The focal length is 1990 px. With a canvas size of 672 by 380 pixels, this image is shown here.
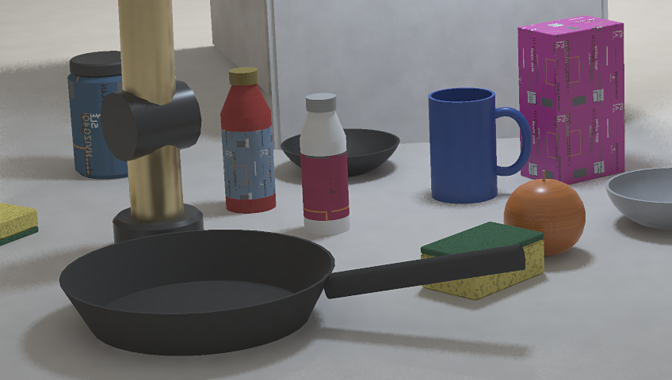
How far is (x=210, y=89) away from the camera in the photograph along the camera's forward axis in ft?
8.673

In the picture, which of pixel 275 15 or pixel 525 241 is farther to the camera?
pixel 275 15

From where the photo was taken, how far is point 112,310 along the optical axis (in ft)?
5.374

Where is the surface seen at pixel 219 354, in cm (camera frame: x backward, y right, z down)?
(-165.4, -9.6, 13.6)

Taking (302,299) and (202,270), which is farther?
(202,270)

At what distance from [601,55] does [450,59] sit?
24.3cm

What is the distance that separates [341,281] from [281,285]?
12.3 cm

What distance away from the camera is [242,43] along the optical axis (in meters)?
2.719

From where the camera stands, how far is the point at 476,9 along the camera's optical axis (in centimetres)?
227.6

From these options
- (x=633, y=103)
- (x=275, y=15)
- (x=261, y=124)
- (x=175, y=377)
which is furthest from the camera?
(x=633, y=103)

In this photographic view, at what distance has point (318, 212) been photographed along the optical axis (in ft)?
6.451

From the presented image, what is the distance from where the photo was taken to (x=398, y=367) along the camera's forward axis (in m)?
1.605

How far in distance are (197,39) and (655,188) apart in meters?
1.138

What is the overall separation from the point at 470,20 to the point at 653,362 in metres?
0.772

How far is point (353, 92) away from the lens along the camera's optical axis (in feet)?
7.535

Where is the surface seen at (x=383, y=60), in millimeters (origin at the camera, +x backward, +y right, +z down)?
(-2288, 54, -149)

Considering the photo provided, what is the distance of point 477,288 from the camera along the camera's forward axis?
5.752 feet
